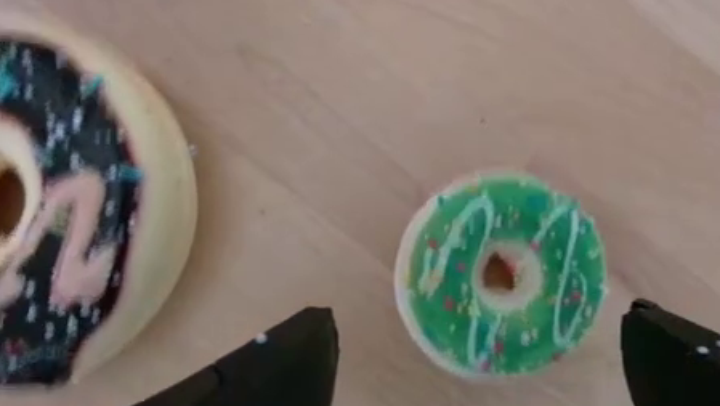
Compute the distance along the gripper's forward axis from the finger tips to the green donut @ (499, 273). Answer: 15 mm
